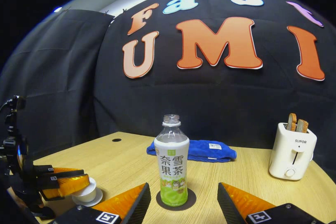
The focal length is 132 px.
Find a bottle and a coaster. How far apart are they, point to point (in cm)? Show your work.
Bottle: at (173, 162), depth ≈ 18.7 cm
Coaster: at (189, 201), depth ≈ 23.2 cm
Difference in the image plane ≈ 11.7 cm
Depth difference = 23.2 - 18.7 = 4.5 cm
Total distance = sqrt(difference in the image plane^2 + depth difference^2) = sqrt(11.7^2 + 4.5^2) = 12.5 cm
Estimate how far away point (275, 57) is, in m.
0.30
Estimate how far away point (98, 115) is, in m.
0.81
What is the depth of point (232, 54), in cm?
36.8
